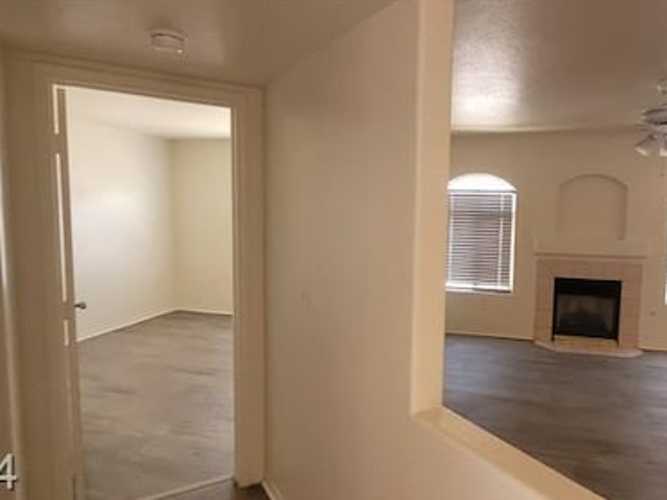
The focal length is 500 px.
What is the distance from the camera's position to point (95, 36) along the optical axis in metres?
2.02

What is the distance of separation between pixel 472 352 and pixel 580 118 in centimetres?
272

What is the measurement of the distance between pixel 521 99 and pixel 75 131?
461 centimetres

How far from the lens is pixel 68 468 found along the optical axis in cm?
252

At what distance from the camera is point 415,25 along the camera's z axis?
55.9 inches

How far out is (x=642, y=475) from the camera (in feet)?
9.59

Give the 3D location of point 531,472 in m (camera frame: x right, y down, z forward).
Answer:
(0.47, 0.52, 1.15)

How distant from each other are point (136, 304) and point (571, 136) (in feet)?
19.3

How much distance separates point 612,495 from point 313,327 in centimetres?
202

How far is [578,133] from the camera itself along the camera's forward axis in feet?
18.8

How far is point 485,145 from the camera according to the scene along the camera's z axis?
6.15 metres

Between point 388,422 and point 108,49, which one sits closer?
point 388,422

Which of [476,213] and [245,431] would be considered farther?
[476,213]

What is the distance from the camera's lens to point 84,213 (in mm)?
5863

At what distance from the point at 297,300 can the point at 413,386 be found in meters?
1.01

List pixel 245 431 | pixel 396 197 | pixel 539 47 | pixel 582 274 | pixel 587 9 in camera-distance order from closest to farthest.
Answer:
pixel 396 197
pixel 587 9
pixel 539 47
pixel 245 431
pixel 582 274

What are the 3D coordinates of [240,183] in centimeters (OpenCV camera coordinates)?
(-49, -36, 273)

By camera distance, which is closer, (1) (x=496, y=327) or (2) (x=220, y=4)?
(2) (x=220, y=4)

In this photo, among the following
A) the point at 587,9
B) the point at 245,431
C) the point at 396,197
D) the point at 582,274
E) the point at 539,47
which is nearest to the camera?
the point at 396,197

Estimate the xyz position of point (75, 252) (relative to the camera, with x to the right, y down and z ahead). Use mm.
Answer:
(-2793, 29, 5762)

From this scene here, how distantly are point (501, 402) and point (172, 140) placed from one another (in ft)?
18.5

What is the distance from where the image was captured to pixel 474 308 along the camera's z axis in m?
6.36

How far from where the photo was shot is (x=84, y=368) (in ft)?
16.3
